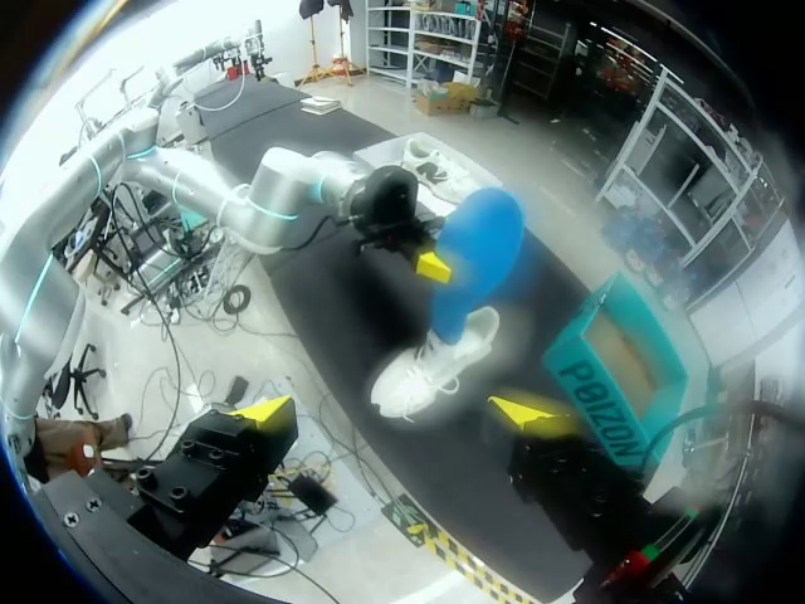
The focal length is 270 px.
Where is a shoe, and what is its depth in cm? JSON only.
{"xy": [423, 371], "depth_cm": 44.3}
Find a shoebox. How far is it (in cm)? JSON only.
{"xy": [613, 359], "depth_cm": 52.3}
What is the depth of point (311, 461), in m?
0.966
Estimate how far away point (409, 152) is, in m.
0.735
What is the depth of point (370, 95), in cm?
296.2
